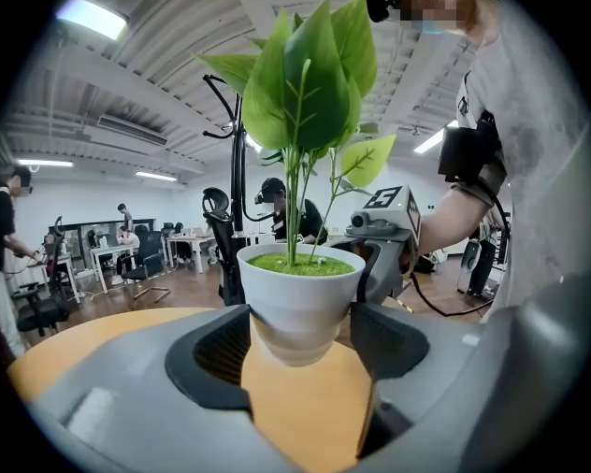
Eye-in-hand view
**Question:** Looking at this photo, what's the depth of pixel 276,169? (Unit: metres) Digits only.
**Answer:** 3.67

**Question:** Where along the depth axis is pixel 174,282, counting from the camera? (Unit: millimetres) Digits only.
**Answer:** 2309

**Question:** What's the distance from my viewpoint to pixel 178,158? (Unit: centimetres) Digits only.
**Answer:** 309

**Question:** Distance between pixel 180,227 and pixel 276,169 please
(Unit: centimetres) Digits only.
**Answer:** 314

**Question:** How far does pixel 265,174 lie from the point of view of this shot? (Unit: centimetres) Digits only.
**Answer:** 374

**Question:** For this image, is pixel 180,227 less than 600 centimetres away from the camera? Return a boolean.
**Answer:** True

